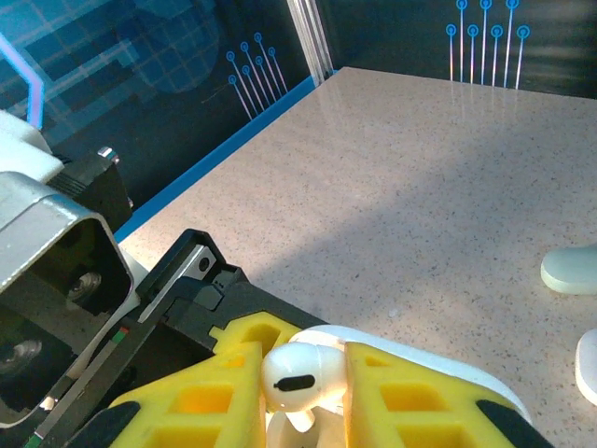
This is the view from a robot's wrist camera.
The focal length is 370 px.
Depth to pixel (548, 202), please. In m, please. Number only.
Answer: 0.409
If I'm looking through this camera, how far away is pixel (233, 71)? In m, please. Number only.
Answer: 0.732
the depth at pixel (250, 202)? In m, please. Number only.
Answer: 0.590
